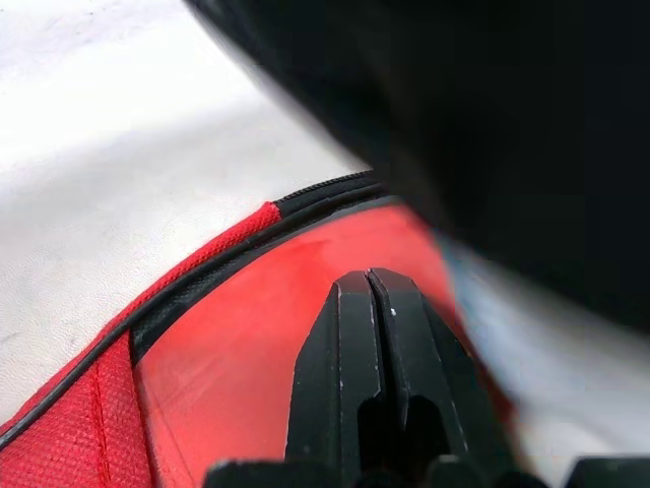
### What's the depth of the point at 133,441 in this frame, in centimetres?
Roughly 9 centimetres

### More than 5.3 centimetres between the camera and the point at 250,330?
Yes

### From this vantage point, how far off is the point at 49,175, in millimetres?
Roughly 148 millimetres

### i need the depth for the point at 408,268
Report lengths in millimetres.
Roughly 110 millimetres

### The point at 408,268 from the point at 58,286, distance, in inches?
Roughly 4 inches

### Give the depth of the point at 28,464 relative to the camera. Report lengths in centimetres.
Roughly 9 centimetres

